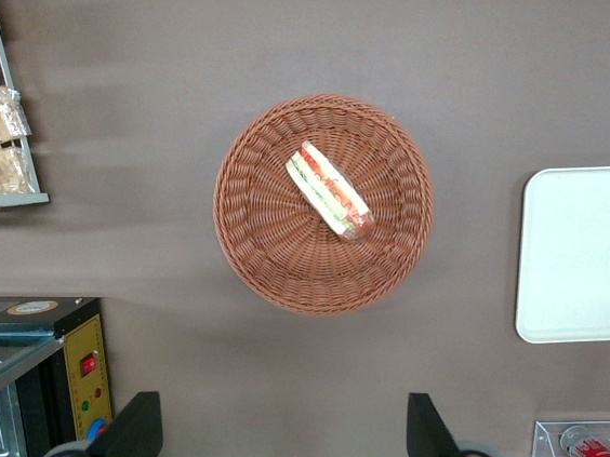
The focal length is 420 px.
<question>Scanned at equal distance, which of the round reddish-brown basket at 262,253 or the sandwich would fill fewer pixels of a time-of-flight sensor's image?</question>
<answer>The sandwich.</answer>
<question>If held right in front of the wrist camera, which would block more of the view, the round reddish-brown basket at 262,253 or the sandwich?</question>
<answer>The round reddish-brown basket.</answer>
